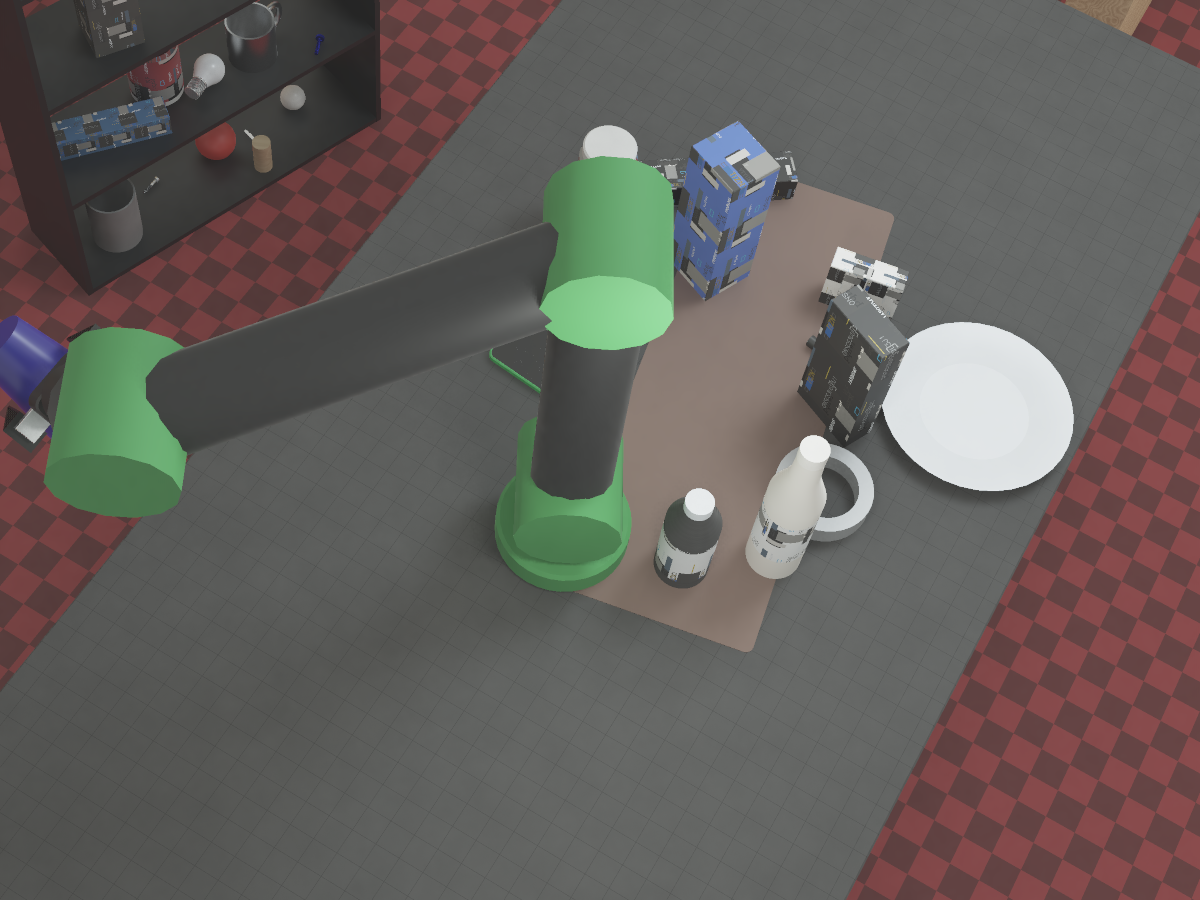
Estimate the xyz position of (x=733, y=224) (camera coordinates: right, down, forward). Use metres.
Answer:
(0.145, -0.245, 2.029)

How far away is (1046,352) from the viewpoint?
2.159m

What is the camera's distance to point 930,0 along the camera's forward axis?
2.410 meters

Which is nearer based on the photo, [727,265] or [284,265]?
[727,265]

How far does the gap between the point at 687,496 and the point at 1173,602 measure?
135.4 cm

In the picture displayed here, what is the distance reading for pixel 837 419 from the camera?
6.723ft

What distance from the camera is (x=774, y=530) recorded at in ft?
6.216

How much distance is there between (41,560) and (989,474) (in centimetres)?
145.8

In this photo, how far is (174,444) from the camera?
150.0 cm

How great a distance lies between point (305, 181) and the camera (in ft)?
10.358

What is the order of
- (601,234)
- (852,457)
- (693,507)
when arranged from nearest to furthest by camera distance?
(601,234) < (693,507) < (852,457)

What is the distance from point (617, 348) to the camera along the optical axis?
155.4cm

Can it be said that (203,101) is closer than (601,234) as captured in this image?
No

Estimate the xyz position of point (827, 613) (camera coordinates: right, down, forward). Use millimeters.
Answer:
(240, 173, 1969)

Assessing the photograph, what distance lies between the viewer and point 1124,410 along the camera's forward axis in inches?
121.68

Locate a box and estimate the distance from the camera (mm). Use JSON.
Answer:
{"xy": [722, 209], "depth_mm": 2004}

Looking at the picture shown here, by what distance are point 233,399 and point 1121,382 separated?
1.999 meters

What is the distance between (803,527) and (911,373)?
1.061 feet
